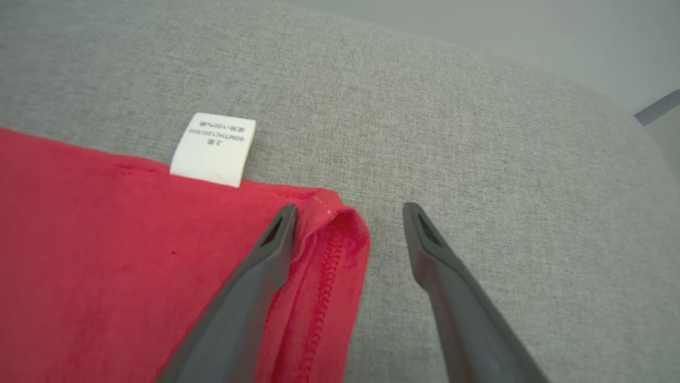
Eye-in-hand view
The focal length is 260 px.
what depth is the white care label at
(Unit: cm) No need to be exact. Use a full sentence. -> The camera's distance to the white care label comes out to 11 cm.
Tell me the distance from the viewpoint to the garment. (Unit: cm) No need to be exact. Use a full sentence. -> From where the picture was taken, the garment is about 9 cm away.
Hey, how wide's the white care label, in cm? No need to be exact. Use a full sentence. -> Edge to edge, the white care label spans 3 cm.
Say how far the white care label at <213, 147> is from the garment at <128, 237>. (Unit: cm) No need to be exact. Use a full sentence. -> The 3D distance between the white care label at <213, 147> and the garment at <128, 237> comes to 5 cm.
